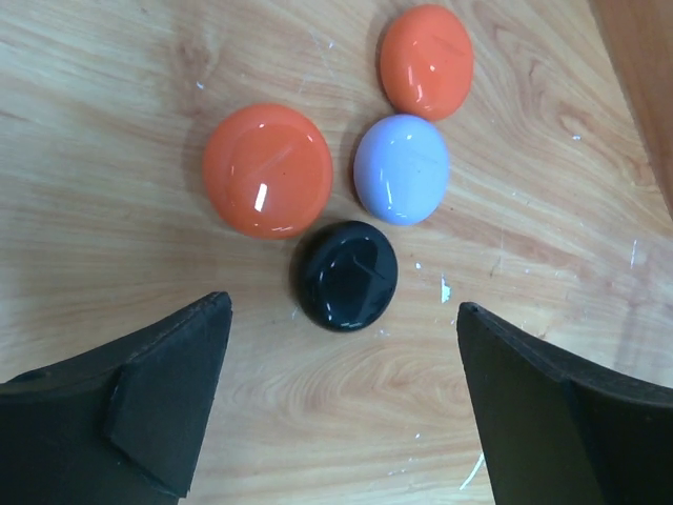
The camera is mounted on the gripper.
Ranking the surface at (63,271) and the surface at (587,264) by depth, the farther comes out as the surface at (587,264).
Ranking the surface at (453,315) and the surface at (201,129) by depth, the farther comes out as the surface at (453,315).
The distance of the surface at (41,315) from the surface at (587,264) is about 0.353 m.
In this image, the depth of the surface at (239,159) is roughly 0.136 m.
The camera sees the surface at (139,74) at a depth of 0.134 m.
